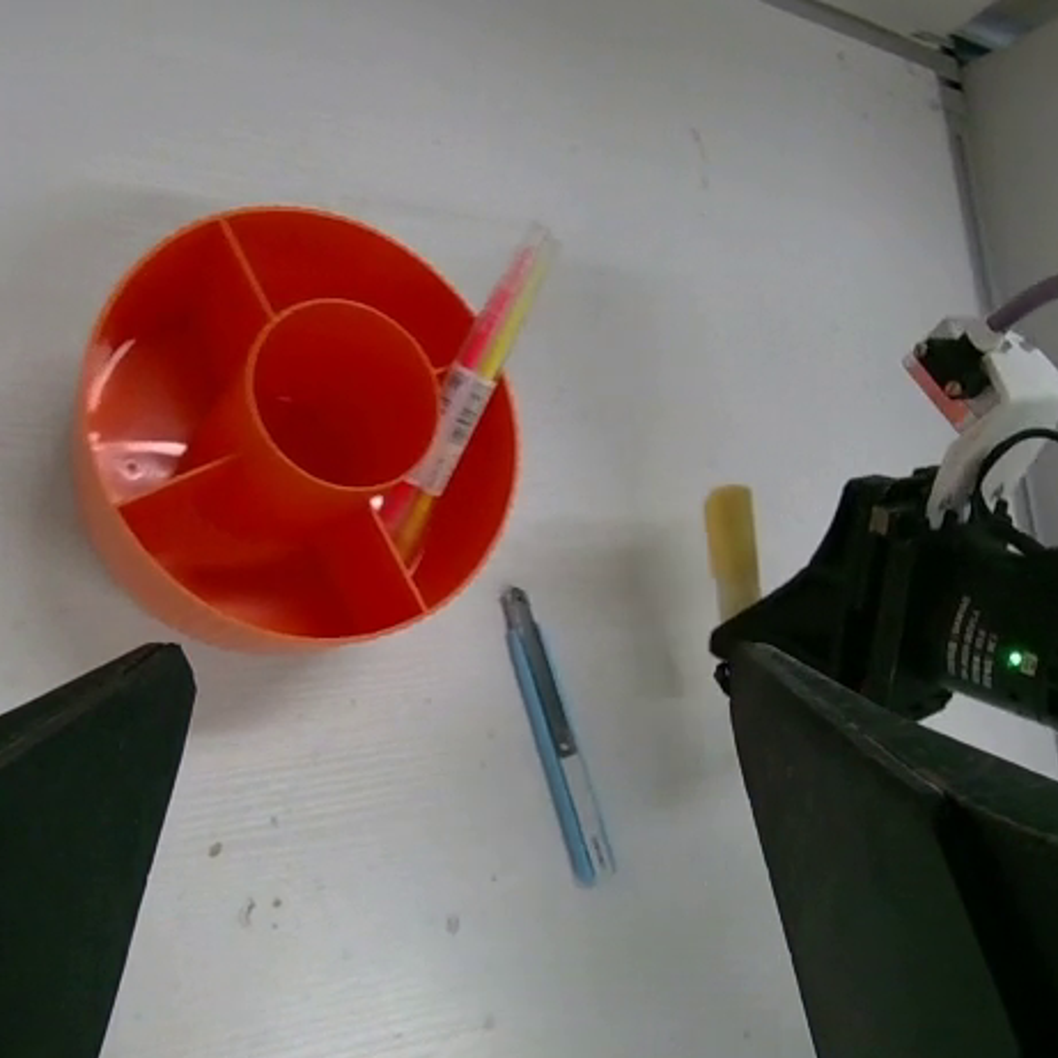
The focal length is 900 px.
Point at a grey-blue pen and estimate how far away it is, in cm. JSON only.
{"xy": [570, 786], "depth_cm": 41.5}
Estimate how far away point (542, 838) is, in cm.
41.3
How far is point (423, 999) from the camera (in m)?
0.374
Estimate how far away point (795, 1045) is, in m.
0.464
